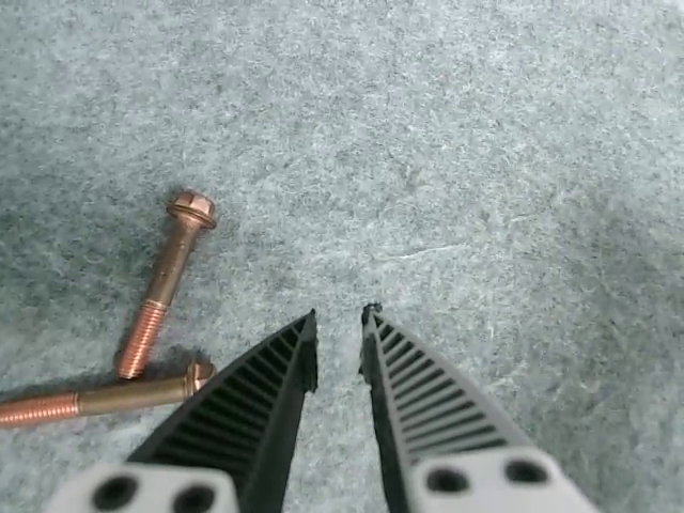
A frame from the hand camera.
depth of pixel column 298, row 190 (cm) ... 22.1
which nearer pixel column 463, row 438 vs pixel column 674, row 124 ... pixel column 463, row 438
pixel column 81, row 487/pixel column 673, row 494 closer to camera ... pixel column 81, row 487
pixel column 314, row 291 depth value (cm) ... 20.9
pixel column 530, row 92 distance from lens (cm) ... 27.0
real distance pixel column 530, row 92 to pixel column 463, row 438 (cm) ... 23.9
spatial distance pixel column 674, row 124 to pixel column 298, row 190 (cm) ... 23.5
